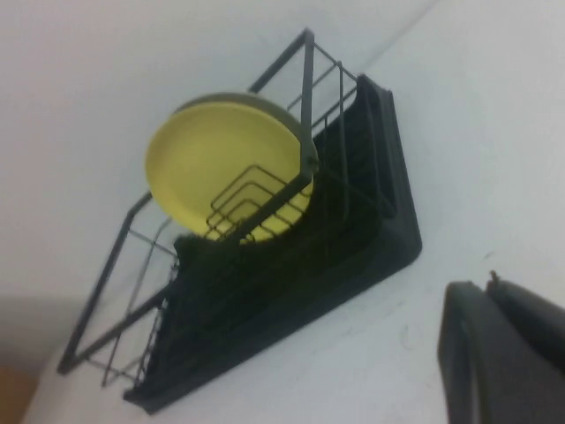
The distance of the plate at pixel (222, 162) from the point at (417, 122) is about 0.21 m.
Comparing the point at (87, 289) with the plate at pixel (222, 162), the object at greater depth is the point at (87, 289).
The point at (149, 268) has a depth from the camera of 0.97 m.
Of the pair the point at (379, 173) and the point at (51, 87), the one farther out is the point at (51, 87).
From where the picture was taken, the point at (417, 122) is about 0.56 m away.
